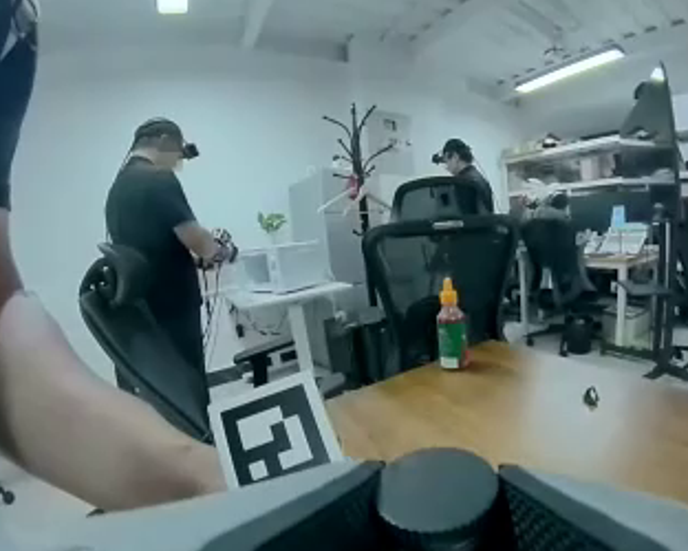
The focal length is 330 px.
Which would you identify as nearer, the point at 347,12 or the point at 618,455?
the point at 618,455

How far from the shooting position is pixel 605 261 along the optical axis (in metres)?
1.841

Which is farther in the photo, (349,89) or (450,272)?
(349,89)

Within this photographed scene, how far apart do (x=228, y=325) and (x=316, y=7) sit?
2647 mm

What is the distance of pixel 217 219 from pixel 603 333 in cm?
323.4

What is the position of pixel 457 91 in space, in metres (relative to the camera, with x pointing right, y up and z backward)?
(1.170, 2.111, -3.375)

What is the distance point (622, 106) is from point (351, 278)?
3673mm

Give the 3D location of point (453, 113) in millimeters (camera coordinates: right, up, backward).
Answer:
(1112, 1810, -3353)

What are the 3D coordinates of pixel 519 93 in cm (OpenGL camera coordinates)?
(212.0, 243.3, -364.0)

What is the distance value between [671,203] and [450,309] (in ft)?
4.391

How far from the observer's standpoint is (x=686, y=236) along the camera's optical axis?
1372 millimetres

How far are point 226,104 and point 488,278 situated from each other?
2.579m

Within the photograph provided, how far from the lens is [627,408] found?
338 millimetres

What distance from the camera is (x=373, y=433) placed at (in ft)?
1.493

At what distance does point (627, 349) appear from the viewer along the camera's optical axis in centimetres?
167.6

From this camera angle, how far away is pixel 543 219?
200.1cm

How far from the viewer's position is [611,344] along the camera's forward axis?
5.991 ft

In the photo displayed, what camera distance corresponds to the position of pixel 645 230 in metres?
1.811

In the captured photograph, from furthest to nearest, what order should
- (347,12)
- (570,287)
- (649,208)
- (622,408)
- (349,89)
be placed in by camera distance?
(349,89) → (347,12) → (570,287) → (649,208) → (622,408)

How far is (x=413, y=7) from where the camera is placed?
94.44 inches

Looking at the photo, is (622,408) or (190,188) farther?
(190,188)

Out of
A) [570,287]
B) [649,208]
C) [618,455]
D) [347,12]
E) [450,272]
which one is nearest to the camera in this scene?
[618,455]

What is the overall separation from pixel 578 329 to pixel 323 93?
2.965 metres
